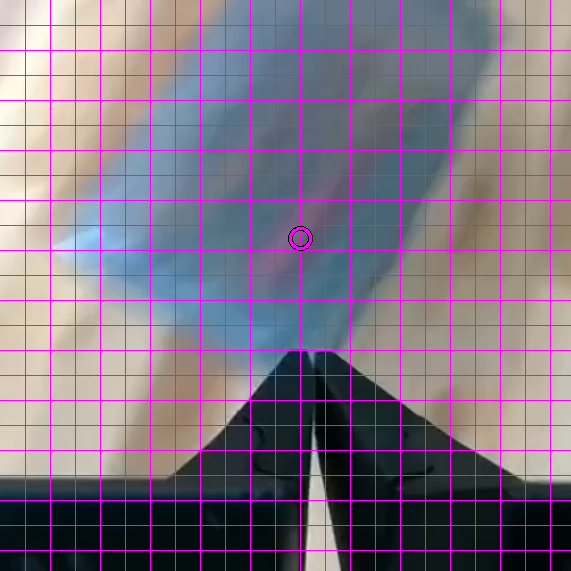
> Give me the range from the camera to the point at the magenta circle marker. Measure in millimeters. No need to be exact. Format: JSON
{"answer_mm": 225}
